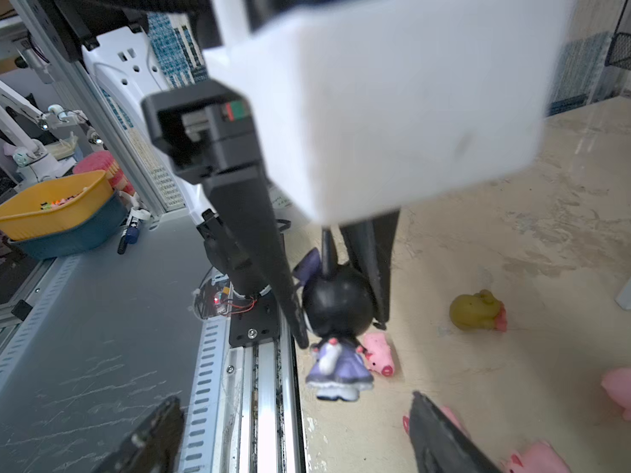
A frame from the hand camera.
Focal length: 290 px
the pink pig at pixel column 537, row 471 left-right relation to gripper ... right
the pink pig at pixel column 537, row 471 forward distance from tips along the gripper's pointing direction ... 2.3 inches
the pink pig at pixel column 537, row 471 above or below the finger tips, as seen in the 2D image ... below
